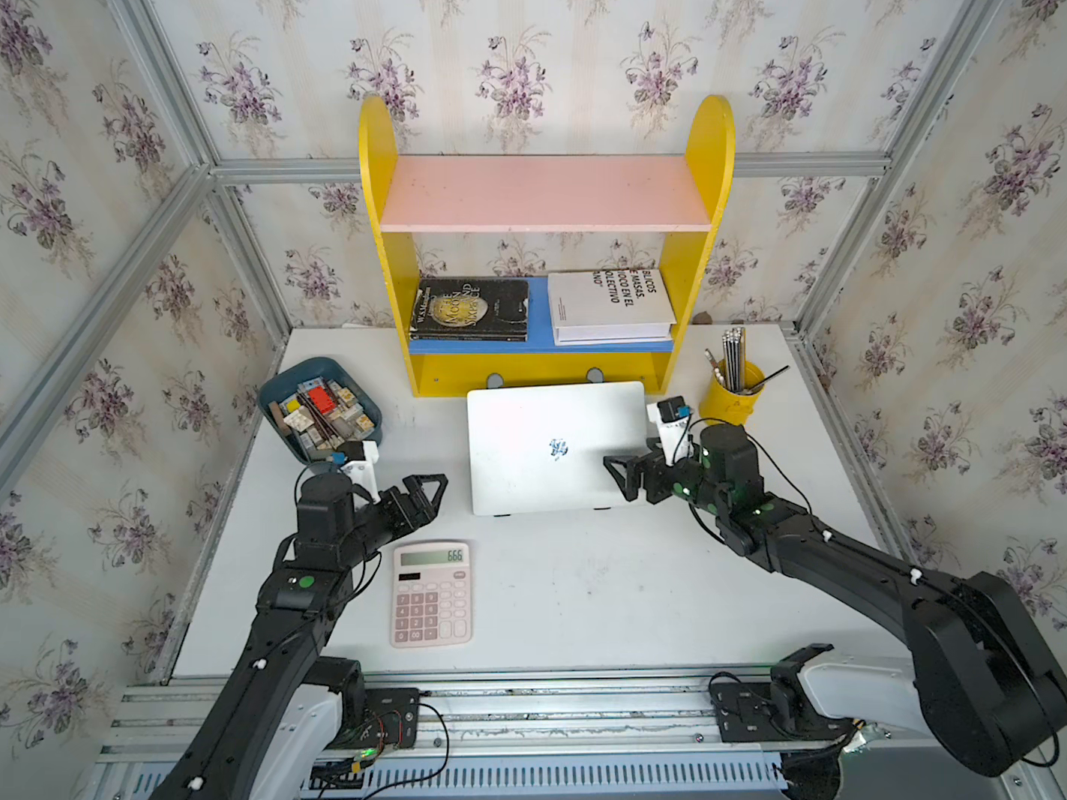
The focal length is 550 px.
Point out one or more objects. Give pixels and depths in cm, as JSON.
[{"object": "white paperback book", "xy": [583, 307], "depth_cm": 101.1}, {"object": "yellow pink blue shelf", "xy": [412, 195], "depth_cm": 85.5}, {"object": "black book gold emblem", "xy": [445, 309], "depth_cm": 104.2}, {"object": "pink calculator", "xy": [431, 582], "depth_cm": 84.4}]
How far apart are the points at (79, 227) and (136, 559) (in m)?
0.471
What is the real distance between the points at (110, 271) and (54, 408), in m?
0.228
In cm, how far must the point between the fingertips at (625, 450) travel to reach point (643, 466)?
9.5
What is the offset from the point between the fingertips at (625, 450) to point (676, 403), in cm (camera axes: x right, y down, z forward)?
5.2, -8.0, -10.6
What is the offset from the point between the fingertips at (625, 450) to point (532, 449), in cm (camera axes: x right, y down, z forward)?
-14.6, 0.5, 5.7
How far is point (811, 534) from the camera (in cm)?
58.7
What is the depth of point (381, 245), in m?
0.823
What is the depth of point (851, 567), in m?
0.526
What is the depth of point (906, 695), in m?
0.490
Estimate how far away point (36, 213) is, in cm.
64.5
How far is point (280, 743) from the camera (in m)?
0.552
